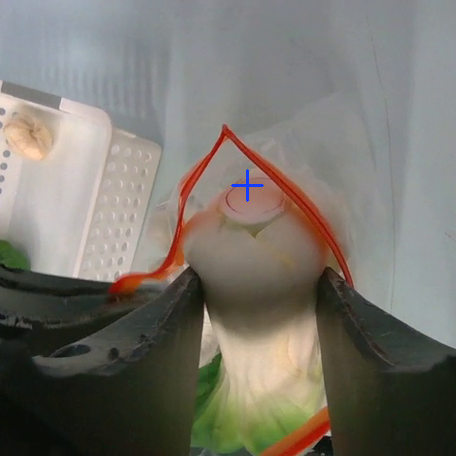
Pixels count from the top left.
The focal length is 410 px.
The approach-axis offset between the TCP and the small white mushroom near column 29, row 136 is 0.27 m.
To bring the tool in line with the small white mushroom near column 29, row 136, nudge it left.
